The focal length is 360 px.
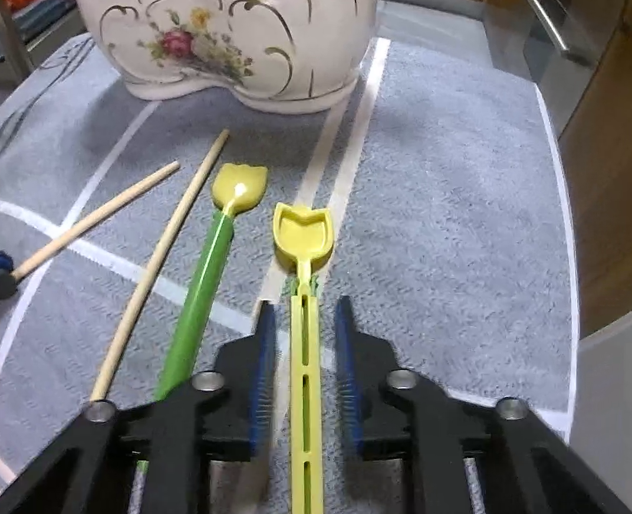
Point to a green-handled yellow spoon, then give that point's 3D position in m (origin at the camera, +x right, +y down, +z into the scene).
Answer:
[212,258], at (-0.041, 0.001, 0.139)

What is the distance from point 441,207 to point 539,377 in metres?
0.086

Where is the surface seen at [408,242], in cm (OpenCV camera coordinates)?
(3.8, -0.6, 14.8)

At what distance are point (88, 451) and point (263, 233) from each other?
0.110 meters

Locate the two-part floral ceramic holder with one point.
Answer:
(224, 22)

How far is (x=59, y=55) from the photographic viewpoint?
0.237m

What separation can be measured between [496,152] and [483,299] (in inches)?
3.42

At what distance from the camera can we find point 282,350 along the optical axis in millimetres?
128

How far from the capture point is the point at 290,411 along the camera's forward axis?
4.28 inches

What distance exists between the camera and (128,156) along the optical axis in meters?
0.174

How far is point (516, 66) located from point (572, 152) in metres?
0.487

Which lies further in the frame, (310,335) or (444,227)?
(444,227)

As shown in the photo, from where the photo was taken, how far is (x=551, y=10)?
0.540m

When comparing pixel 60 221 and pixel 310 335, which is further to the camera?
pixel 60 221

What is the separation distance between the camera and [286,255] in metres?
0.140

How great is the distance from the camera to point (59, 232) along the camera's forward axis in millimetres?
151

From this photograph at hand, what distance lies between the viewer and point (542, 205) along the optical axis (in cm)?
15.6

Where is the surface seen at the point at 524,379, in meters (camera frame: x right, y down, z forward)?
(0.080, 0.049, 0.118)

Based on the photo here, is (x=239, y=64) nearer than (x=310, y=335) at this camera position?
No
